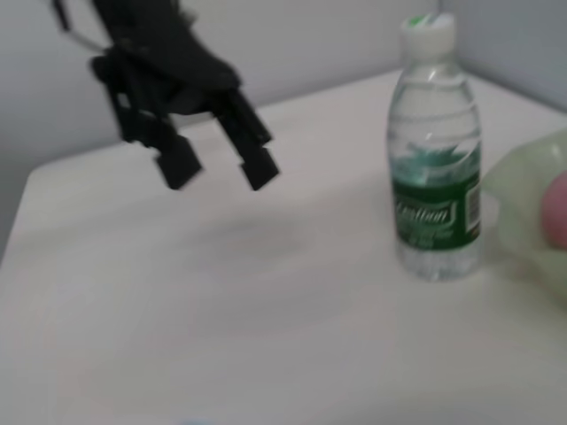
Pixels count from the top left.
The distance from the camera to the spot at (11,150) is 28 inches.
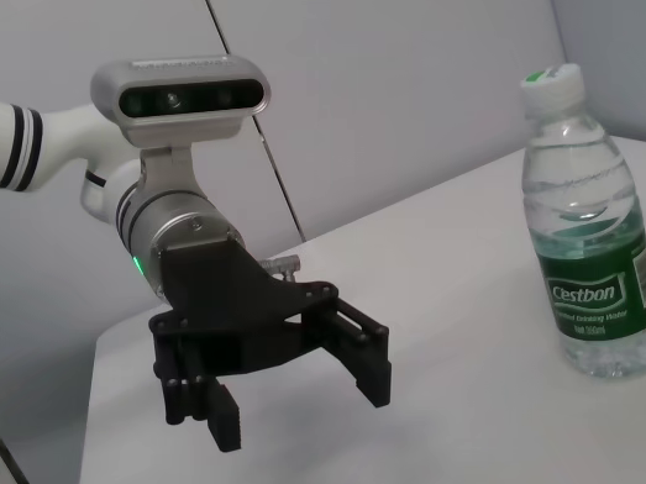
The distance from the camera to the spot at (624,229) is 16 inches.
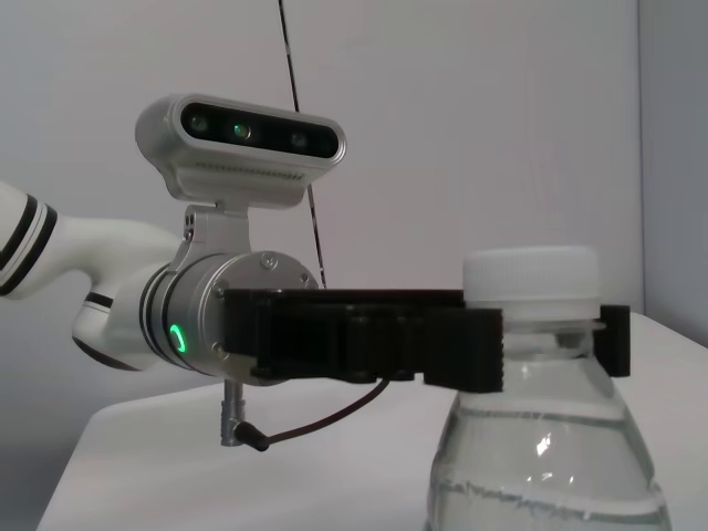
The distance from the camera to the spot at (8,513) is 28 inches.
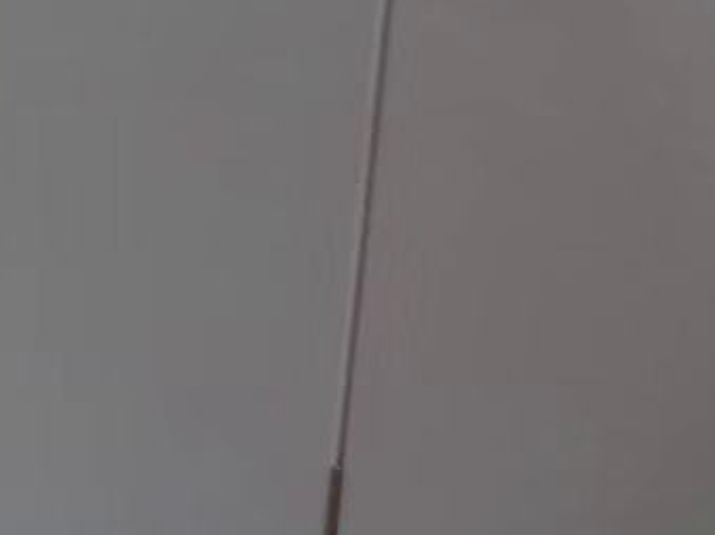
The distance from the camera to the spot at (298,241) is 18 inches.
